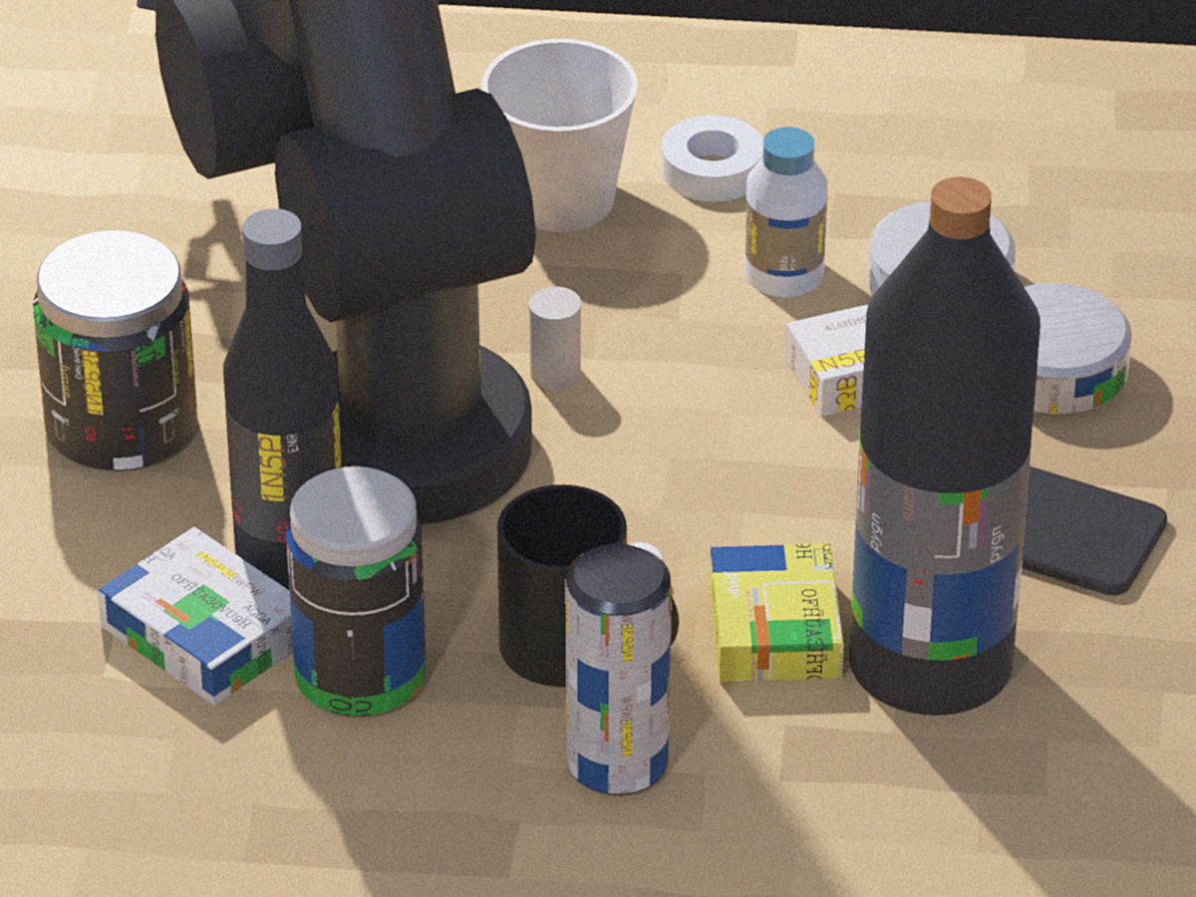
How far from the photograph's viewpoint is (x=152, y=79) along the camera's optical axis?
287.7cm

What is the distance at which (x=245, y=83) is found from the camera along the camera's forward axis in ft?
8.132

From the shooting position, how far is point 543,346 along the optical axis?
8.622 ft

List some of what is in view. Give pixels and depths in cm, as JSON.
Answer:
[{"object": "jar", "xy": [356, 591], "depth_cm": 237.6}, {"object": "cup", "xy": [566, 125], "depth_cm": 278.9}]

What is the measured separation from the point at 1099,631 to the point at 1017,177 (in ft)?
1.329

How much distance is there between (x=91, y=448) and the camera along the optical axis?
8.452ft

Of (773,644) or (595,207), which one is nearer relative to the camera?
(773,644)

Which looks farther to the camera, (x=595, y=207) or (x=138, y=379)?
(x=595, y=207)

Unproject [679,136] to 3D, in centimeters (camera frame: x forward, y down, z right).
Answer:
(280.0, -18.9, 4.9)

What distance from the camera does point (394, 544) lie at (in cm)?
237.0

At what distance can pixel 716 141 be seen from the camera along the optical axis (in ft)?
9.220

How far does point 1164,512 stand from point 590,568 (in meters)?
0.389

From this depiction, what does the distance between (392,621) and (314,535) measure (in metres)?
0.067

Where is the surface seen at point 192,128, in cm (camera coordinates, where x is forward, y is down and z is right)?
(252.7, -17.5, -22.1)

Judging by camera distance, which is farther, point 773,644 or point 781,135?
point 781,135

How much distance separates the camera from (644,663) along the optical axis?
233.5 cm

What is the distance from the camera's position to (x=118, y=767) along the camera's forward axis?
241.1cm

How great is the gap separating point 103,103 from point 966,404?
0.763 m
